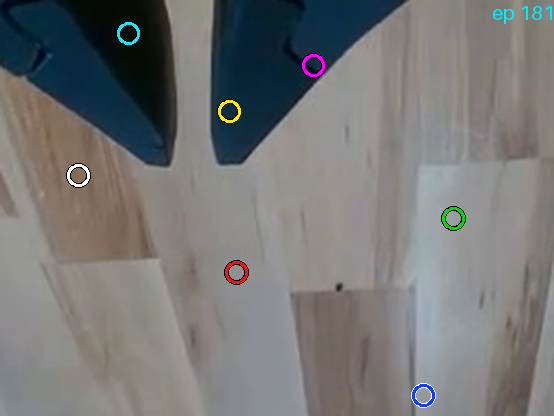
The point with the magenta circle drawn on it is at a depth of 7.3 cm.
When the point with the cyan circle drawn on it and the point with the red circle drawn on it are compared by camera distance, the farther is the point with the red circle drawn on it.
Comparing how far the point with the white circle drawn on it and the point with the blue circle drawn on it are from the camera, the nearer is the point with the white circle drawn on it.
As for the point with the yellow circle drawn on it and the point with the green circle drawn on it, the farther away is the point with the green circle drawn on it.
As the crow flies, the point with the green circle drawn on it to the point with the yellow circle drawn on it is 15.2 cm.
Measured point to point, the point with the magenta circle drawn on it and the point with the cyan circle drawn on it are 2.3 cm apart.
